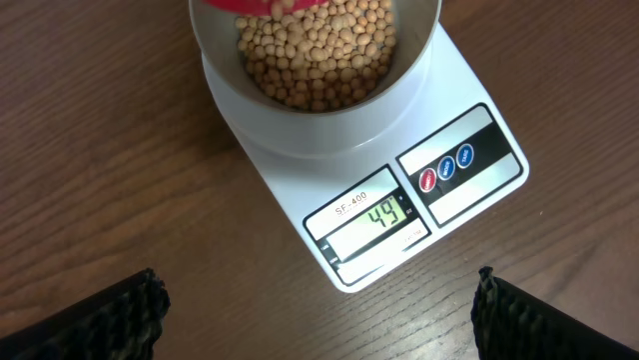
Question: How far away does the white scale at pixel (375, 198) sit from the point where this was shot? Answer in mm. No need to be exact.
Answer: about 211 millimeters

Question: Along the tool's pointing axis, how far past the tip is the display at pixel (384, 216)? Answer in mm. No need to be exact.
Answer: about 109 millimeters

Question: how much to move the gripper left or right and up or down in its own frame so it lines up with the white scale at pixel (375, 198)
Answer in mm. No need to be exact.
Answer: right 36 millimeters; down 31 millimeters

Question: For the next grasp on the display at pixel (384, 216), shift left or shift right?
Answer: right

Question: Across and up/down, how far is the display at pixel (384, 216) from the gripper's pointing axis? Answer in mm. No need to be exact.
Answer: right 42 millimeters; down 42 millimeters

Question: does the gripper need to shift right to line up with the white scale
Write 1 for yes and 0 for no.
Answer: 1

